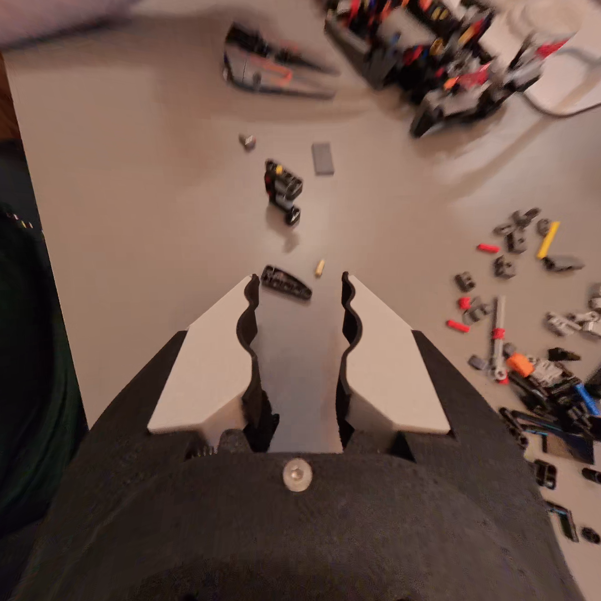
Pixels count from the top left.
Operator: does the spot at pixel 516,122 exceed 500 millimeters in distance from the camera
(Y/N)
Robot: N
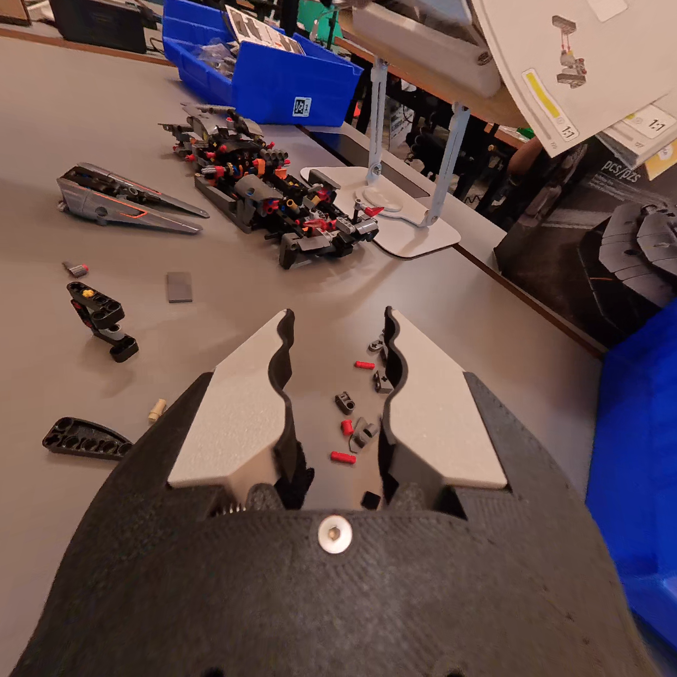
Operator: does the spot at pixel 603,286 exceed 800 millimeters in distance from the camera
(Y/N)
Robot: N
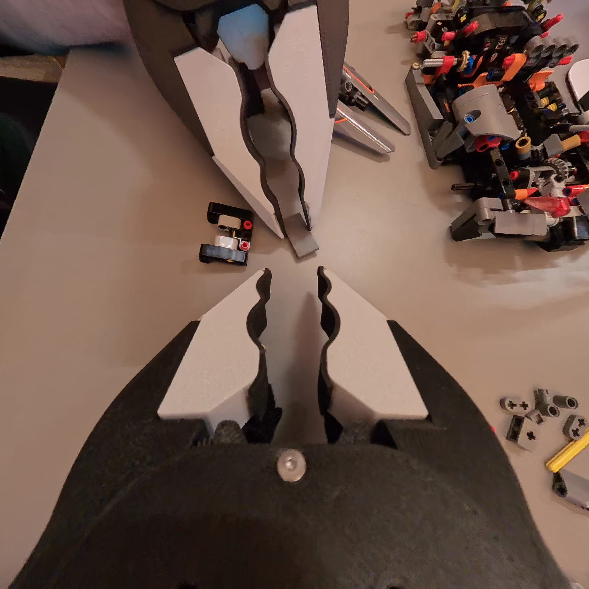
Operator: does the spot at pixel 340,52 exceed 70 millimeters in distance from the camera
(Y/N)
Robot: Y
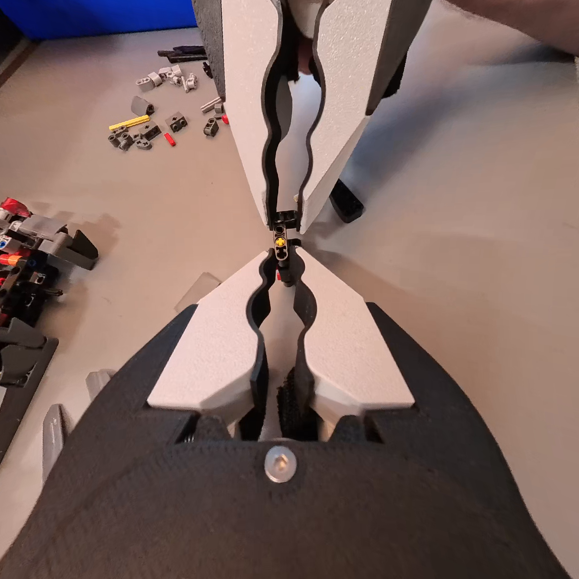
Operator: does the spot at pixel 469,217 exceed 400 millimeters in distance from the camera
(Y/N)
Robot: N
